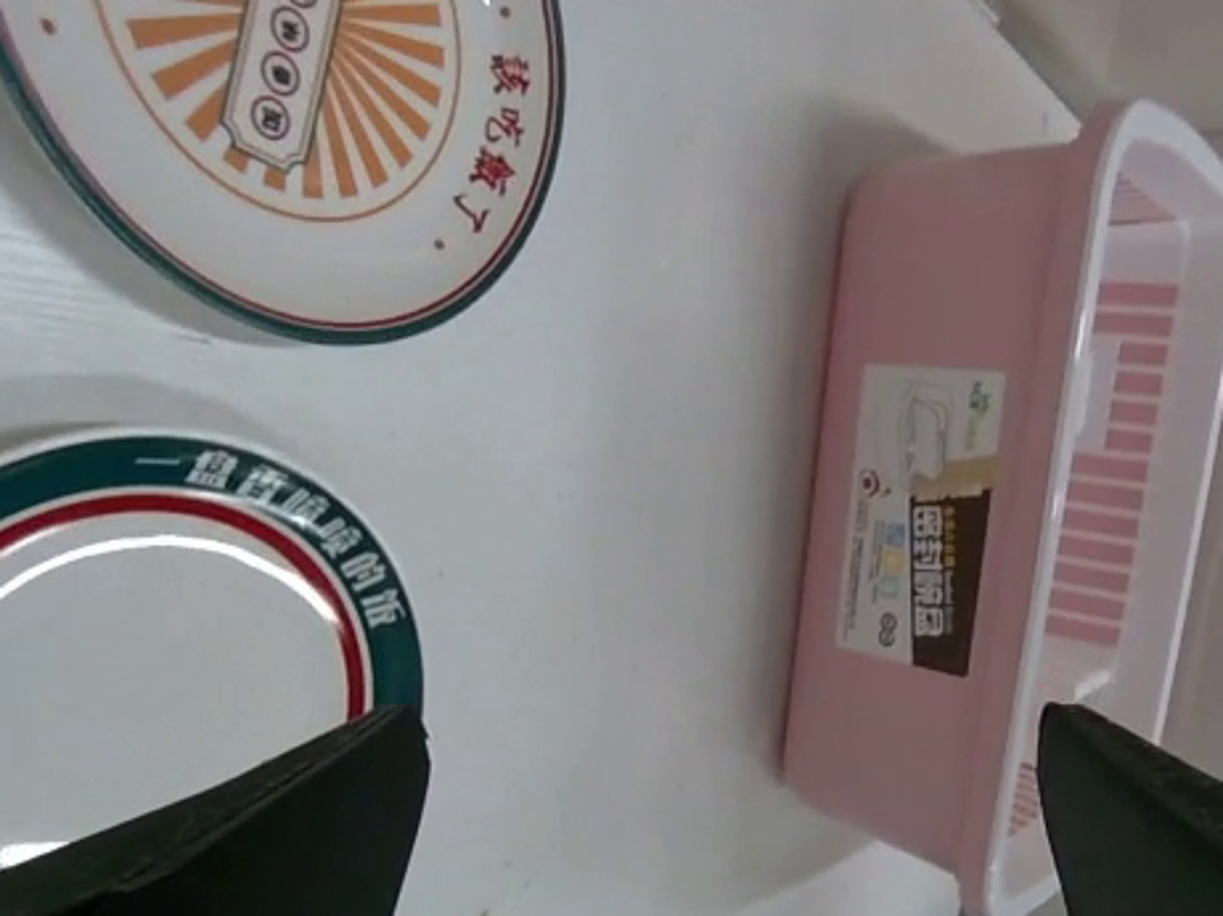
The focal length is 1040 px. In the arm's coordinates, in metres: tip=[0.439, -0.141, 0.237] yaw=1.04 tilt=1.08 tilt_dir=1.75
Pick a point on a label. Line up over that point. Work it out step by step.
Label: at (925, 472)
Where the gripper would land: (72, 549)
Error right in the image ≈ 0.359 m
Error up in the image ≈ -0.019 m (measured parallel to the ground, though from here the point appears above the landing spot)
Image right, in the arm's axes = (cos(yaw), sin(yaw)) = (cos(1.04), sin(1.04)) = (0.506, 0.862)
Image up, in the arm's axes = (-sin(yaw), cos(yaw)) = (-0.862, 0.506)
Move = error right * image right + error up * image up = 0.359 * (0.506, 0.862) + (-0.019) * (-0.862, 0.506) = (0.198, 0.300) m
Goal = tip + move = (0.439, -0.141) + (0.198, 0.300) = (0.637, 0.159) m
Length of the move = sqrt(0.198^2 + 0.300^2) = 0.359 m
Lined up already (within 0.02 m)? 0.359 >= 0.02, so no
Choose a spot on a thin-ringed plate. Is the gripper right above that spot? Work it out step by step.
Thin-ringed plate: at (318, 141)
Where the gripper would land: (72, 549)
Error right in the image ≈ 0.084 m
Error up in the image ≈ 0.108 m
Image right, in the arm's axes = (cos(yaw), sin(yaw)) = (cos(1.04), sin(1.04)) = (0.506, 0.862)
Image up, in the arm's axes = (-sin(yaw), cos(yaw)) = (-0.862, 0.506)
Move = error right * image right + error up * image up = 0.084 * (0.506, 0.862) + 0.108 * (-0.862, 0.506) = (-0.051, 0.127) m
Goal = tip + move = (0.439, -0.141) + (-0.051, 0.127) = (0.388, -0.014) m
Length of the move = sqrt((-0.051)^2 + 0.127^2) = 0.137 m
Lined up (within 0.02 m)? 0.137 >= 0.02, so no
